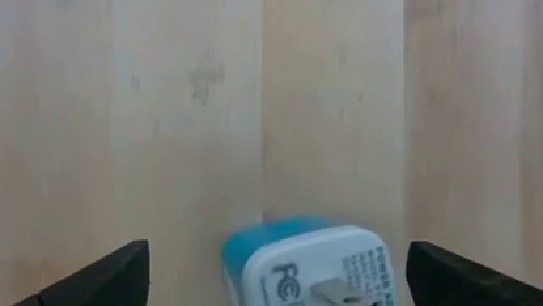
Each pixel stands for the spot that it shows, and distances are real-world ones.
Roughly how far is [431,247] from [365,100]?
0.059m

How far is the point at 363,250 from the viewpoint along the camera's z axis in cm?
10.1

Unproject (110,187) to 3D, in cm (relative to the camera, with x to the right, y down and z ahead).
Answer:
(-4.7, 1.0, 12.1)

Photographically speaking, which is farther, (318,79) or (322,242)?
(318,79)

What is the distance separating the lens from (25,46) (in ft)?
0.384

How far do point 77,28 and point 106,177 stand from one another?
4.4 cm

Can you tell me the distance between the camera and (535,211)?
160 mm

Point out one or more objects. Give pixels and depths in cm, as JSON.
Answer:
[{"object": "small blue-and-white plug adapter", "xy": [315, 302], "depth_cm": 9.6}]

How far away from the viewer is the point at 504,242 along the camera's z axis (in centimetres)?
15.6

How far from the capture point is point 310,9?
0.462ft

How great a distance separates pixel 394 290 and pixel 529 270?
8.7 cm

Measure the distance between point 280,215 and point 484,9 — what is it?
104 mm

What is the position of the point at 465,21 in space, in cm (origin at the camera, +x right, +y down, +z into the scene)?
(6.7, -4.6, 15.6)

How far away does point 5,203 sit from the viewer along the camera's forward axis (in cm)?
11.3

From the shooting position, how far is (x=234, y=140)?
0.132m

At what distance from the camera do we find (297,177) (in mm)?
136

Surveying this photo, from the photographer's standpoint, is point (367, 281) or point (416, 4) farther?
point (416, 4)
